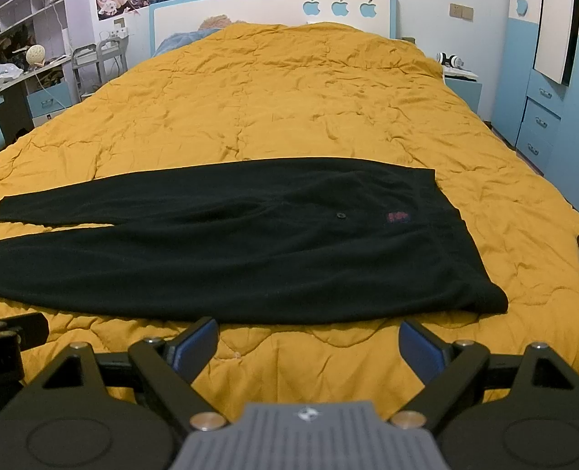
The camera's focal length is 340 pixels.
The blue wardrobe at (577, 73) to the spot at pixel (509, 20), how far? Roughly 2.6 ft
The spot at pixel (117, 148) to the spot at pixel (469, 49), how far? Roughly 7.2 ft
The spot at pixel (80, 271) to the spot at pixel (295, 123), how far? Roughly 2.0 ft
The spot at pixel (484, 56) to the spot at pixel (171, 61), how far? Roughly 6.5 ft
Which of the blue wardrobe at (577, 73) and the spot at pixel (509, 20) is at the front, depth-wise? The blue wardrobe at (577, 73)
